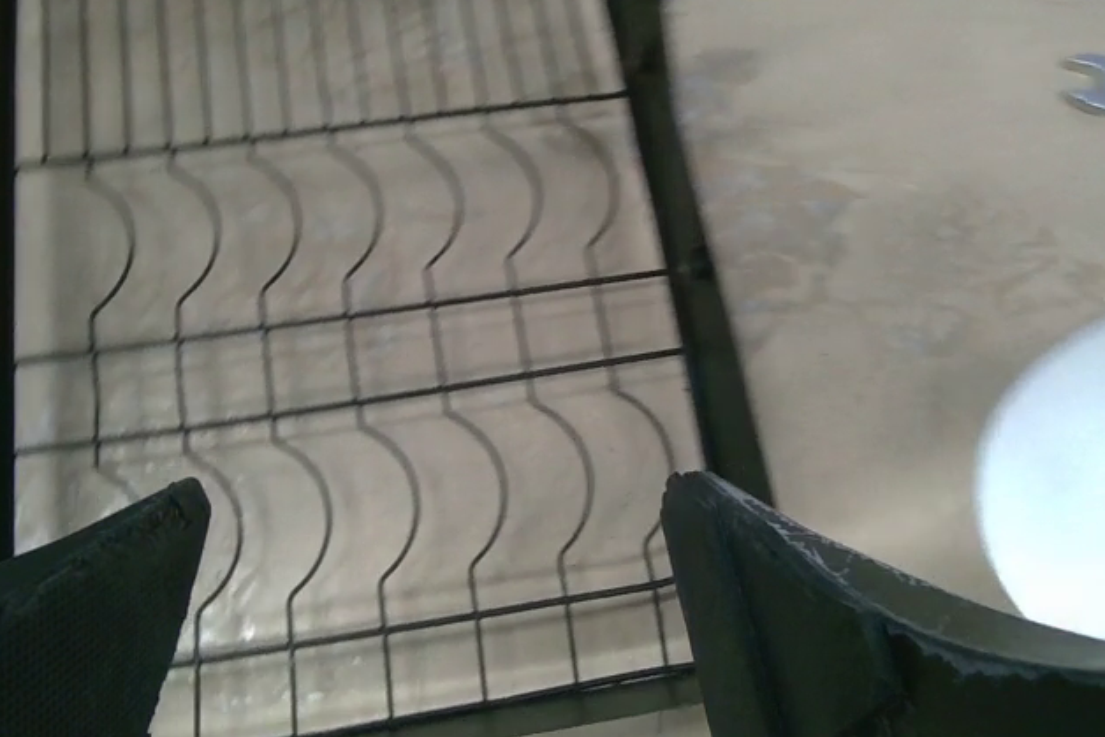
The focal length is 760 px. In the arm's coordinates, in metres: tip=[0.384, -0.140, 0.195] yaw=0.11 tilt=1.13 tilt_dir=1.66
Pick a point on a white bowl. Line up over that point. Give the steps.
White bowl: pixel (1100, 449)
Going straight down, the gripper lands at: (449, 547)
Error right in the image ≈ 0.171 m
Error up in the image ≈ 0.015 m
Image right, in the arm's axes = (cos(yaw), sin(yaw)) = (cos(0.11), sin(0.11)) = (0.994, 0.110)
Image up, in the arm's axes = (-sin(yaw), cos(yaw)) = (-0.110, 0.994)
Move = error right · image right + error up · image up = 0.171 · (0.994, 0.110) + 0.015 · (-0.110, 0.994) = (0.168, 0.034) m
Target = tip + move = (0.384, -0.140) + (0.168, 0.034) = (0.552, -0.106) m
Distance to move = √(0.168² + 0.034²) = 0.171 m
Already lined up (within 0.02 m)? 0.171 ≥ 0.02, so no
